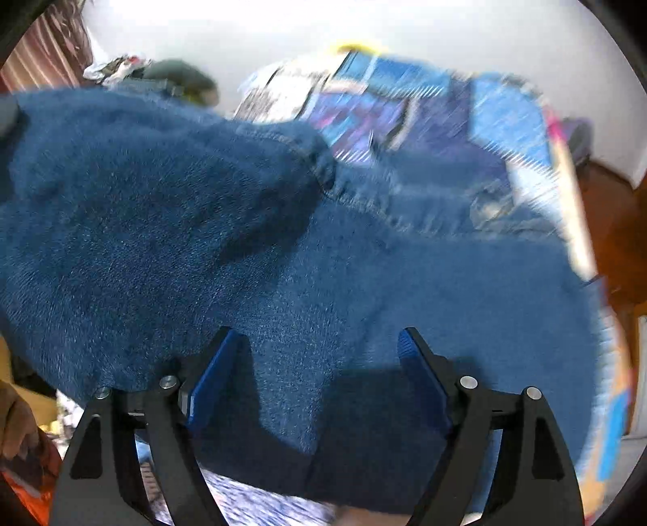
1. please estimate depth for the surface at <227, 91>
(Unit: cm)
119 cm from the camera.
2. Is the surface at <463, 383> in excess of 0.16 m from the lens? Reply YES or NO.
NO
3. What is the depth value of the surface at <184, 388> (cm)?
Approximately 7 cm.
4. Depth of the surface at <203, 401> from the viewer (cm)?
It's 7 cm away.
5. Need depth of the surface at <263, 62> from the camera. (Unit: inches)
It's roughly 39 in from the lens.
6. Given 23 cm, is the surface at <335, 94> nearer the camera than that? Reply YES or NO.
NO
